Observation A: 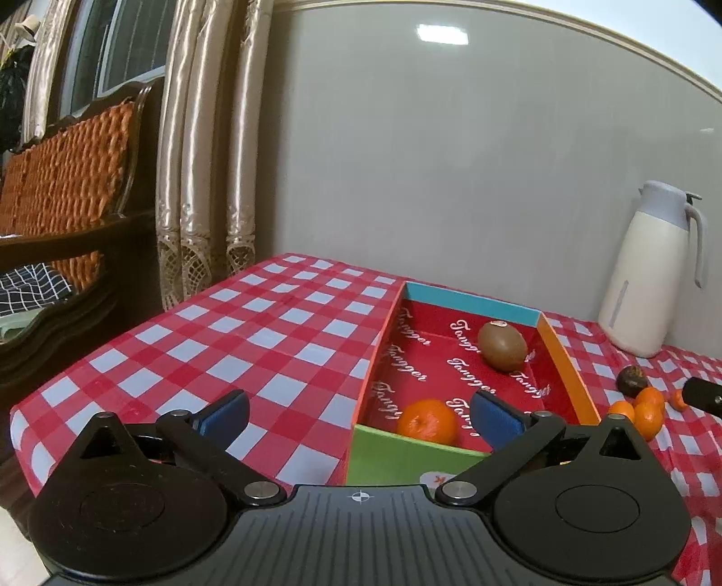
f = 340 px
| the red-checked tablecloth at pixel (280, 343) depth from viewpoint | 323 mm |
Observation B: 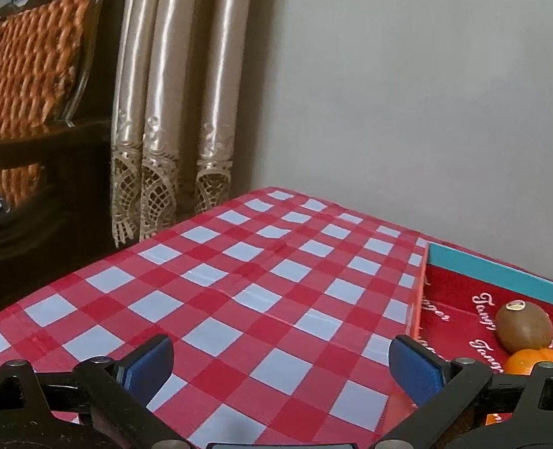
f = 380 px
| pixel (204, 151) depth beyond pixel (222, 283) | 277 mm |
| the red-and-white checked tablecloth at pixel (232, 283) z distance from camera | 314 mm |
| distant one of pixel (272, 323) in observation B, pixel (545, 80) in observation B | pixel (545, 80) in observation B |
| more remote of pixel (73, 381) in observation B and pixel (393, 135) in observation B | pixel (393, 135) in observation B |
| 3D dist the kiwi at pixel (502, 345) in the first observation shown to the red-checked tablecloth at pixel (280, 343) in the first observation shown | 214 mm |
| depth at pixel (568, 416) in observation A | 218 mm |
